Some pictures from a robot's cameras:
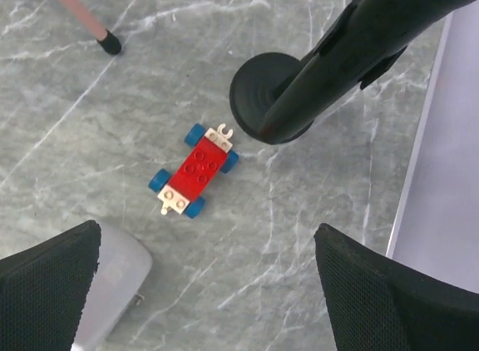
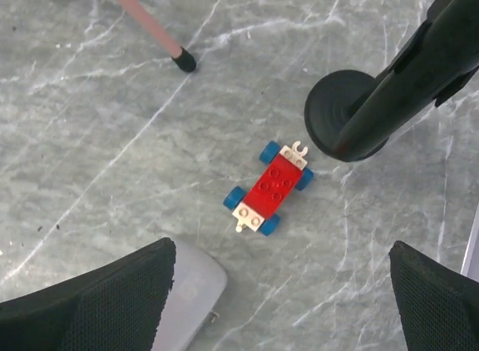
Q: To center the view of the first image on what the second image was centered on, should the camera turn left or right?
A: left
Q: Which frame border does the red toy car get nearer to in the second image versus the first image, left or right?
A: right
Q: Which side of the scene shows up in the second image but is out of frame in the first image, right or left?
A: left
